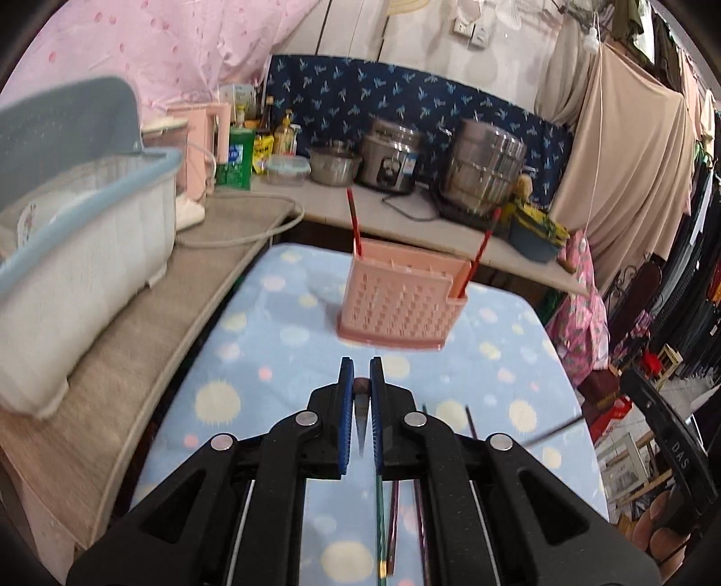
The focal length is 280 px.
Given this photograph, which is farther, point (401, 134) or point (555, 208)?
point (555, 208)

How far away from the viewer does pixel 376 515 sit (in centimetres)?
23.1

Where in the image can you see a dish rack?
[85, 252]

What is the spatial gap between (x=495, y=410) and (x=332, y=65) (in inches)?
51.04

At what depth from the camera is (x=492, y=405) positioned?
37.5 centimetres

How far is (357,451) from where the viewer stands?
291 mm

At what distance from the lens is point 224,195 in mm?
622

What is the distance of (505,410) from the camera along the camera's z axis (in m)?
0.370

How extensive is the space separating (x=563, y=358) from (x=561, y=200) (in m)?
0.710

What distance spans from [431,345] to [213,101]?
1.021 meters

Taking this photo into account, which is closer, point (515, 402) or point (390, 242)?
point (515, 402)

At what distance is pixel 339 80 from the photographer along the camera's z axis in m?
0.925

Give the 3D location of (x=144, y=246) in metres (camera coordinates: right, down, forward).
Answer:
(-0.271, -0.058, 0.265)

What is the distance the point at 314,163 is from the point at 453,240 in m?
0.524

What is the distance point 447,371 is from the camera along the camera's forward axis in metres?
0.418

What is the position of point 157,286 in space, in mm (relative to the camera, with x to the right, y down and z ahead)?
(-307, -10, 335)

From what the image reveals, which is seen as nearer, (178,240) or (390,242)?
(178,240)

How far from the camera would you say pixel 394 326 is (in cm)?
41.3
